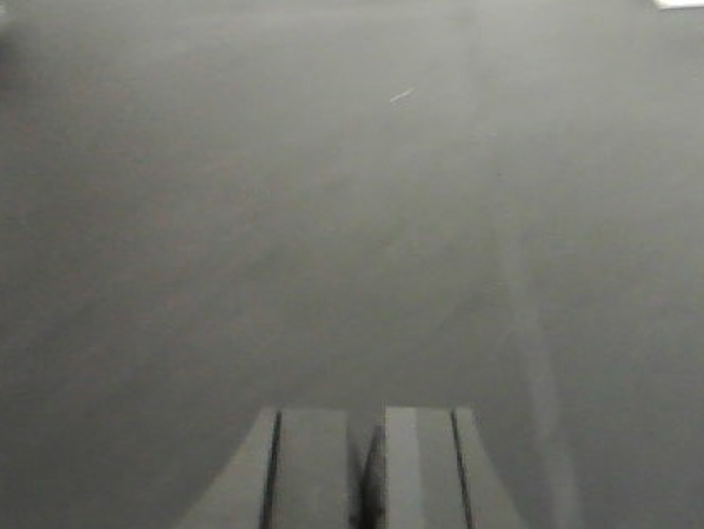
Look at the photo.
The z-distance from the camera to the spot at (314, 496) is 9.5 centimeters.
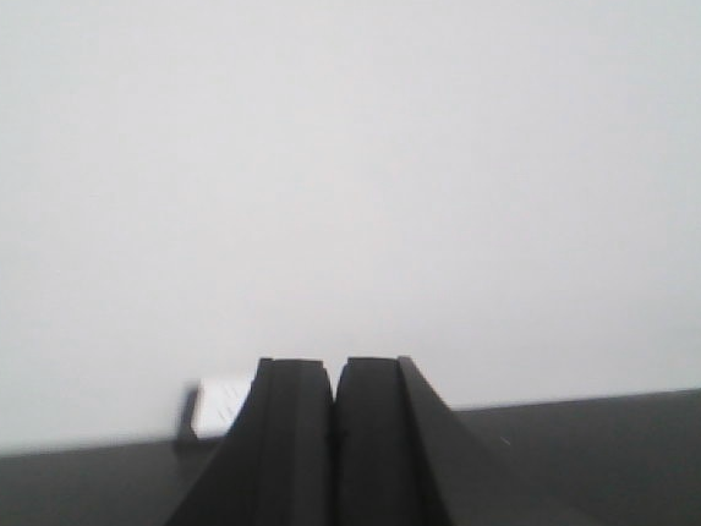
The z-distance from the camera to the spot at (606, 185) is 85.7 centimeters.
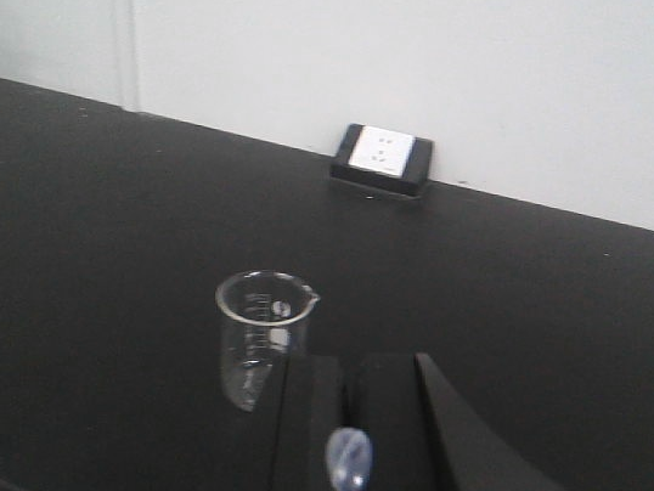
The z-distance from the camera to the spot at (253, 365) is 47.5 centimeters.
